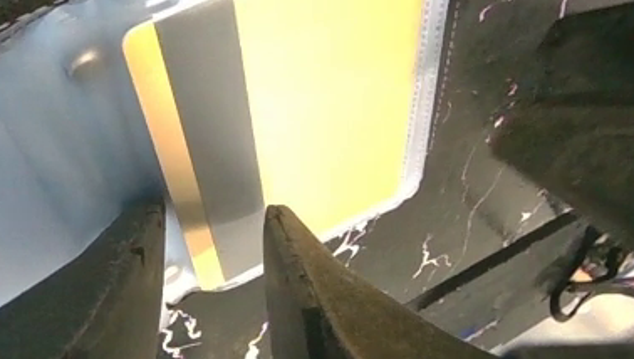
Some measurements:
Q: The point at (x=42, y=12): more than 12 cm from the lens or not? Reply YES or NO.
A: NO
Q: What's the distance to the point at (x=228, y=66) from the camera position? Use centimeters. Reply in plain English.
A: Looking through the camera, the point at (x=228, y=66) is about 11.9 cm away.
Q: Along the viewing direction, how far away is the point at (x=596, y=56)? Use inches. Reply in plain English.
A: The point at (x=596, y=56) is at a depth of 6.2 in.
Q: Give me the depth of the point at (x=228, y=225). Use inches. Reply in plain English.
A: The distance from the camera to the point at (x=228, y=225) is 6.1 in.
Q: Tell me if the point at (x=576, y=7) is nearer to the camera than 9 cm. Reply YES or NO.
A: NO
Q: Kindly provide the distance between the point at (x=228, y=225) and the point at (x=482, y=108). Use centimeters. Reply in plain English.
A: The point at (x=228, y=225) and the point at (x=482, y=108) are 9.3 cm apart.
